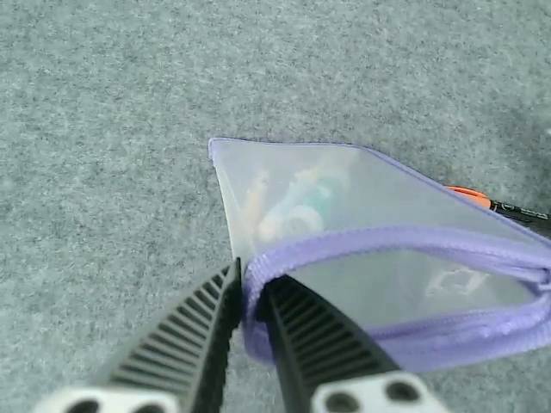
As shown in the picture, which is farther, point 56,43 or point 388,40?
point 388,40

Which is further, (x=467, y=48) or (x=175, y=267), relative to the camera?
(x=467, y=48)

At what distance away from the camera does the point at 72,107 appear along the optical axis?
303mm

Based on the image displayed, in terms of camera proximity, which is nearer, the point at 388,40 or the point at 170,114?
the point at 170,114

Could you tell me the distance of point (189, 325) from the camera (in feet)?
0.321

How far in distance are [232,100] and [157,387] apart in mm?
273

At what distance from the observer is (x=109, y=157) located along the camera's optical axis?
0.977ft

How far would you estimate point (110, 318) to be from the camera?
274 millimetres

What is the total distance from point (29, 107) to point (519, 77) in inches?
16.59

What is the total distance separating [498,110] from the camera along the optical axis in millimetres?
350

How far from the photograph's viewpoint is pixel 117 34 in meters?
0.321

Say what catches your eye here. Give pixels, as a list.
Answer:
- pouch (343, 215)

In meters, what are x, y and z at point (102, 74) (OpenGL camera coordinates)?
(-0.137, 0.106, -0.312)

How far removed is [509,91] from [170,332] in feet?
1.243

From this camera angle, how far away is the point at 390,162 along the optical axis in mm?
324

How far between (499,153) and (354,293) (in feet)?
0.618

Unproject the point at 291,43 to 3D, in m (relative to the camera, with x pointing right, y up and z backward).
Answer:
(0.015, 0.142, -0.338)

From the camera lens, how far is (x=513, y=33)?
370mm
